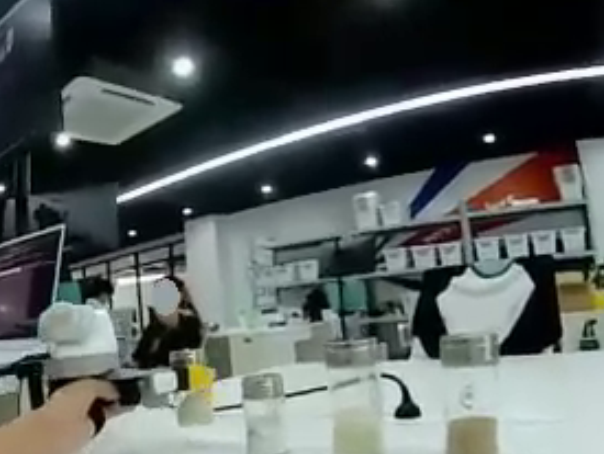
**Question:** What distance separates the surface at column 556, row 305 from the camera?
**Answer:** roughly 1.05 m

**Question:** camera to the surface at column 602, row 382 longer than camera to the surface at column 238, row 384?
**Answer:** no

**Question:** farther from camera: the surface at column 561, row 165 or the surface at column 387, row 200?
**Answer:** the surface at column 387, row 200

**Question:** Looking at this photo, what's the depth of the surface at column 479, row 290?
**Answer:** roughly 1.25 m

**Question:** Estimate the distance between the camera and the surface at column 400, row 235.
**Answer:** roughly 5.54 m

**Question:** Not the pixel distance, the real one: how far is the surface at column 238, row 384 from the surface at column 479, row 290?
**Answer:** roughly 0.72 m

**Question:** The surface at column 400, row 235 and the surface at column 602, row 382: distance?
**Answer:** roughly 4.97 m

